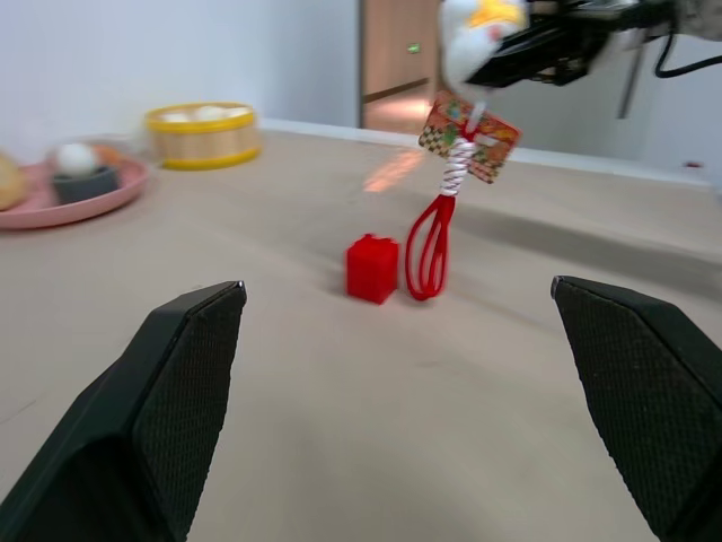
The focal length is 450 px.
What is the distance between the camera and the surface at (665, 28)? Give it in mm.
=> 275 mm
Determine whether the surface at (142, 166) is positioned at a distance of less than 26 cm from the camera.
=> no
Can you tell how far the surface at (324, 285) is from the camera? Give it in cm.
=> 34.8 cm
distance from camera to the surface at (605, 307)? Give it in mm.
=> 78 mm
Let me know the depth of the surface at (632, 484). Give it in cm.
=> 7.3 cm
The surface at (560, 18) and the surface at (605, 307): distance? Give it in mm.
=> 251 mm
